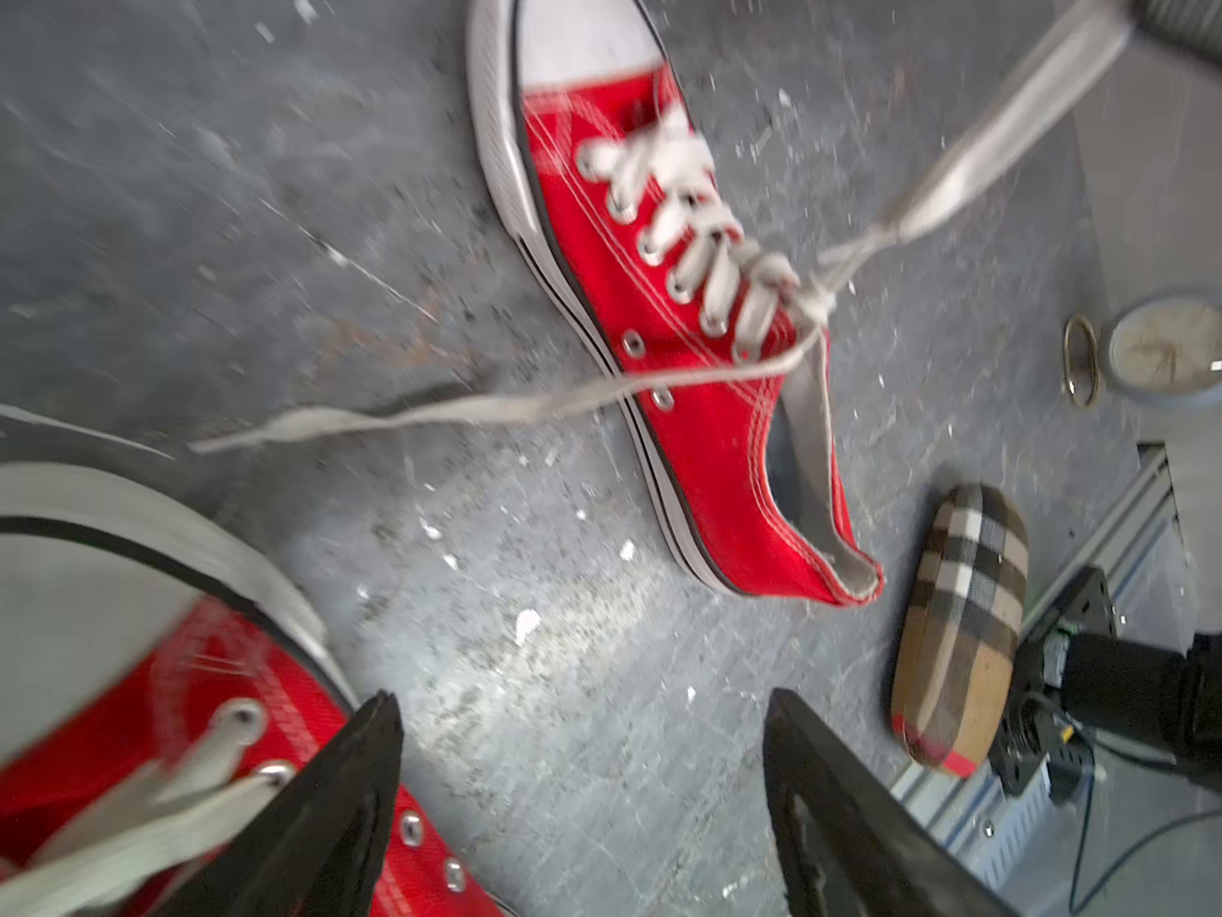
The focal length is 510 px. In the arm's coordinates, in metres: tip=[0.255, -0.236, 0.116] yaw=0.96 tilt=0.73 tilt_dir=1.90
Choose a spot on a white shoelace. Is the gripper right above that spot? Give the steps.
White shoelace: pixel (173, 813)
Where the gripper would land: (450, 615)
Gap right in the image ≈ -0.070 m
Gap up in the image ≈ -0.021 m
Image right, in the arm's axes = (cos(yaw), sin(yaw)) = (cos(0.96), sin(0.96)) = (0.574, 0.819)
Image up, in the arm's axes = (-sin(yaw), cos(yaw)) = (-0.819, 0.574)
Move = gap right × image right + gap up × image up = -0.070 × (0.574, 0.819) + (-0.021) × (-0.819, 0.574) = (-0.023, -0.069) m
Target = tip + move = (0.255, -0.236) + (-0.023, -0.069) = (0.232, -0.305) m
Length of the move = √((-0.023)² + (-0.069)²) = 0.073 m
Lined up (within 0.02 m)? 0.073 ≥ 0.02, so no
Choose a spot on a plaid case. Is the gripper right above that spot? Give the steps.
Plaid case: pixel (962, 622)
Where the gripper would land: (450, 615)
Gap right in the image ≈ 0.279 m
Gap up in the image ≈ -0.027 m
Image right, in the arm's axes = (cos(yaw), sin(yaw)) = (cos(0.96), sin(0.96)) = (0.574, 0.819)
Image up, in the arm's axes = (-sin(yaw), cos(yaw)) = (-0.819, 0.574)
Move = gap right × image right + gap up × image up = 0.279 × (0.574, 0.819) + (-0.027) × (-0.819, 0.574) = (0.182, 0.213) m
Target = tip + move = (0.255, -0.236) + (0.182, 0.213) = (0.437, -0.023) m
Length of the move = √(0.182² + 0.213²) = 0.280 m
Lined up (within 0.02 m)? 0.280 ≥ 0.02, so no
